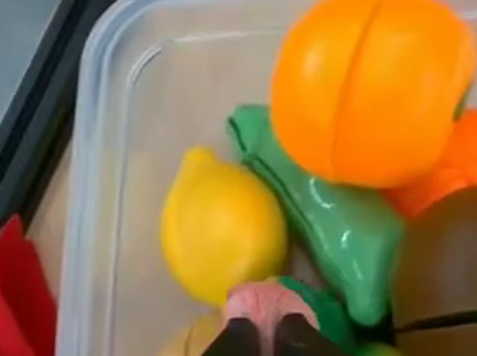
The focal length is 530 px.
Looking at the lemon at column 217, row 226, how wide is it (centimetres)? -> ~4.4 centimetres.
The lemon at column 217, row 226 is how far from the camera (centimetres)? -> ~16.6 centimetres.
